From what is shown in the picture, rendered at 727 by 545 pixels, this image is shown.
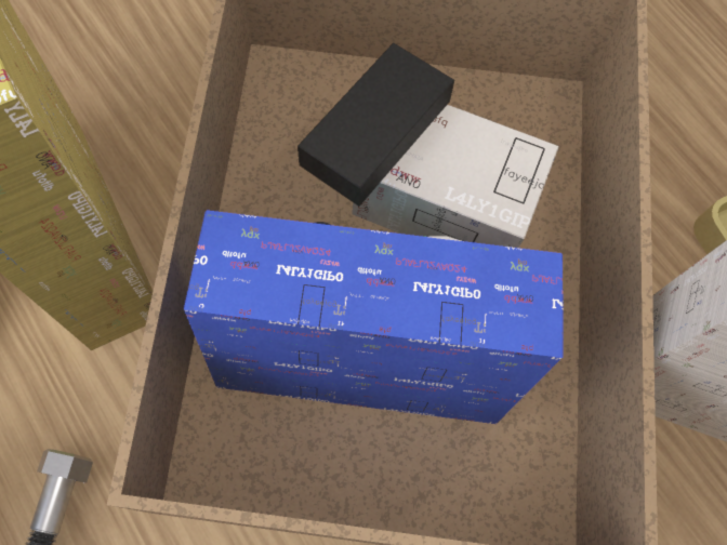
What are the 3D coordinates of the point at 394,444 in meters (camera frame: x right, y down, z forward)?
(0.022, 0.124, 0.542)

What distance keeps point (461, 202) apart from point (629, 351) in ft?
0.484

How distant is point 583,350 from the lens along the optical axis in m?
0.562

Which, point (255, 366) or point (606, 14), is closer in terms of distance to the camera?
point (255, 366)

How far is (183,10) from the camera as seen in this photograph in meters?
0.663

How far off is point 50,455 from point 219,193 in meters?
0.228

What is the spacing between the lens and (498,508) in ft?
1.744

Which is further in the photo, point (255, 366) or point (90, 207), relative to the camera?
point (255, 366)

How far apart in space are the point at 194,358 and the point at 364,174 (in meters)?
0.189

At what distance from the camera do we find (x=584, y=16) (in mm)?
580

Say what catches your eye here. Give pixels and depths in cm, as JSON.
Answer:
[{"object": "box", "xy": [375, 123], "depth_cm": 51.4}]

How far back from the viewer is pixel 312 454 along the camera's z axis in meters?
0.536

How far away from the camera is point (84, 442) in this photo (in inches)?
20.94

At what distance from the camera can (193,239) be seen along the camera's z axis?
51.3 cm

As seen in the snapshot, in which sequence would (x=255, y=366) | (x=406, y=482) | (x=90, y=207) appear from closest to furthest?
(x=90, y=207)
(x=255, y=366)
(x=406, y=482)

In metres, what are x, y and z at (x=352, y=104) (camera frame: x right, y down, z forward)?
(-0.008, -0.116, 0.520)

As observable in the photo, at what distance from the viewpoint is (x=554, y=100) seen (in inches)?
25.51

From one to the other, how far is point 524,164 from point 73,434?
0.377m
